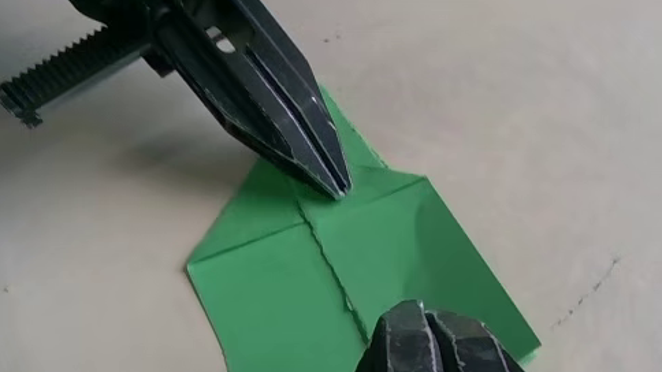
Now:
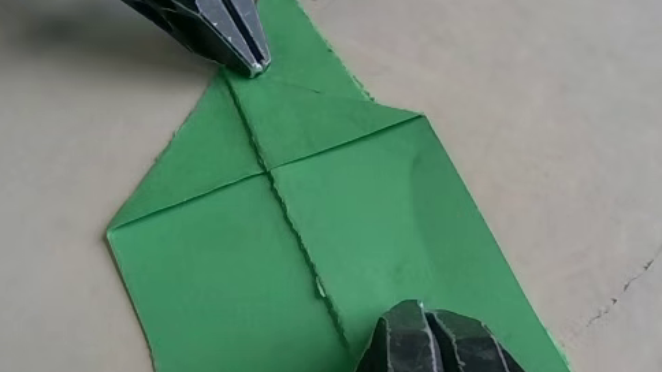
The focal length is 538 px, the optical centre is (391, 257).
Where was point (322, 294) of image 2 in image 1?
[350, 308]
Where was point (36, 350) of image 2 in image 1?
[136, 349]
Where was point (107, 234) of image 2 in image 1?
[187, 267]
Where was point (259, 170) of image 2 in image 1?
[301, 220]
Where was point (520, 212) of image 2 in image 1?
[499, 249]
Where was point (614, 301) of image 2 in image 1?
[571, 312]
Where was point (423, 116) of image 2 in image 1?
[425, 178]
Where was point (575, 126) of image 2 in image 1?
[542, 185]
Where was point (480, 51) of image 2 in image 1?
[470, 129]
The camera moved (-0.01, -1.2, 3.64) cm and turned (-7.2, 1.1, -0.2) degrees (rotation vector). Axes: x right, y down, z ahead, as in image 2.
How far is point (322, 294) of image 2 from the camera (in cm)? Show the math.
Same point in image 1: (350, 308)
Lens distortion: small
Without the rotation = (350, 308) rotated by (7.2, -1.1, 0.2) degrees = (340, 240)
Parallax in y = 240 - 294 = -54 px
Pixels from centre = 240 - 257 = -17 px
Depth = (focal length × move down - pixels from centre × move ahead) / parallax = (538 × (-1.2) - (-17) × 3.64) / (-54) = (-645.6 - (-61.88)) / (-54) = -583.72 / (-54) = 10.8 cm
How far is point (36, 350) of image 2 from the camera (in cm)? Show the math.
Same point in image 1: (136, 349)
Lens distortion: too large to triangulate
Depth ≈ 10.4 cm
